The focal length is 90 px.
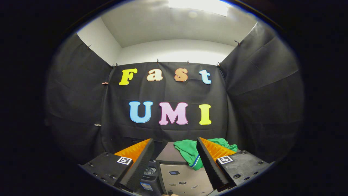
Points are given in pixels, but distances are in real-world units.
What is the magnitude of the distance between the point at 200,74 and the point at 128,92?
109.1 centimetres

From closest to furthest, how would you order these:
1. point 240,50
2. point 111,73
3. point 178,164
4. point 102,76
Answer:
point 178,164, point 240,50, point 102,76, point 111,73

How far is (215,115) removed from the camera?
1.07 metres

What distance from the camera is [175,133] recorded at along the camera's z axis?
0.99 metres

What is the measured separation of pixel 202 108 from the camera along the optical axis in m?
1.10

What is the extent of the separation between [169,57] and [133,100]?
1.05 metres

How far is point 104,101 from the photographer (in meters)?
1.00

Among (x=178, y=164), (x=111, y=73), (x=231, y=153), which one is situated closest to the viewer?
(x=231, y=153)

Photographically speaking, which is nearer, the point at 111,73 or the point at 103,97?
the point at 103,97

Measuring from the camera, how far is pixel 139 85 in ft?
3.75

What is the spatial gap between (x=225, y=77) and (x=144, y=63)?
1317 millimetres

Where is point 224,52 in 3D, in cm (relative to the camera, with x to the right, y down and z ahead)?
(116.5, -135.0, 159.7)

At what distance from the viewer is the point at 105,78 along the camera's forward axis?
1.06 metres

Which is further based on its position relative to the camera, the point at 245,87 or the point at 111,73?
the point at 111,73

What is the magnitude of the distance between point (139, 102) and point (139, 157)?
108.7cm

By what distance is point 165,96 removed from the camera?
1.12m

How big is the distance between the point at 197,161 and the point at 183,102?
35.22 inches

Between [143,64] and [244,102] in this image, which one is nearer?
[244,102]

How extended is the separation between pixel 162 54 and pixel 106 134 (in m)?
1.80

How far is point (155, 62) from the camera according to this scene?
1.29m

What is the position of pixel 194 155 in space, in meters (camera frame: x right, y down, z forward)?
(0.080, 0.270, 0.319)

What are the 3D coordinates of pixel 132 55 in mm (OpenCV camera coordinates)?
(-906, -1113, 1474)

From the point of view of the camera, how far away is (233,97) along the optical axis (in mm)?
968
